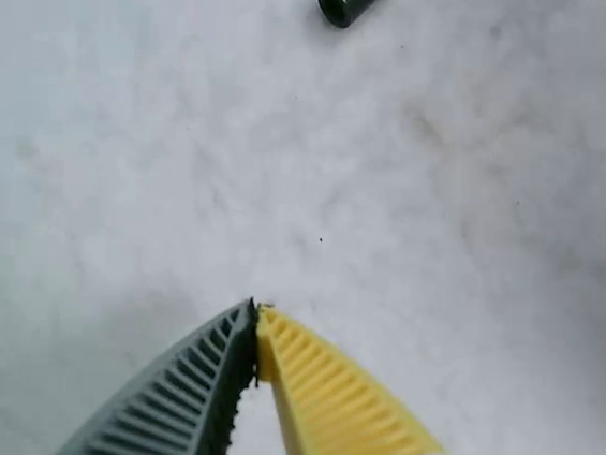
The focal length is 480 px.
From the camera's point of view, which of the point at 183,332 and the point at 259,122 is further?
the point at 259,122

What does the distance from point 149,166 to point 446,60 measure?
0.125 meters

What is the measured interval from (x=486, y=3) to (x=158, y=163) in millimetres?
149

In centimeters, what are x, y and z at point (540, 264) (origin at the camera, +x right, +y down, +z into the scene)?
(8.5, 1.3, 17.6)

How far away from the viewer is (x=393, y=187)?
0.603ft

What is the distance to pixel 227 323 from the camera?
0.383ft

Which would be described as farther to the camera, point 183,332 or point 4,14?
point 4,14

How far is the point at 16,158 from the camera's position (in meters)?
0.186

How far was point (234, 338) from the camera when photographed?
110 millimetres

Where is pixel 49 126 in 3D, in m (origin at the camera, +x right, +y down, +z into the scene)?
(-0.100, -0.040, 0.190)

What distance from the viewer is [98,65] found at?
0.197m

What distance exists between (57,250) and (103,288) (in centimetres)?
2.3

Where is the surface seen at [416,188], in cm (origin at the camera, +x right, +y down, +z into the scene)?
(4.3, -1.5, 18.4)

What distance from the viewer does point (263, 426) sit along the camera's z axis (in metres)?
0.161

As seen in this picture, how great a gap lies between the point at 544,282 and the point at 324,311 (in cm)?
7.9

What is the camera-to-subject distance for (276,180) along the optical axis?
184mm

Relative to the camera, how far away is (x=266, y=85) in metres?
0.195

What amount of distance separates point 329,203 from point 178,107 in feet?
0.235

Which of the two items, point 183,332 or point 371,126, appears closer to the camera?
point 183,332

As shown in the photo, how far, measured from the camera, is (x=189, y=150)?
187 mm

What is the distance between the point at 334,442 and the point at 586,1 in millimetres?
211
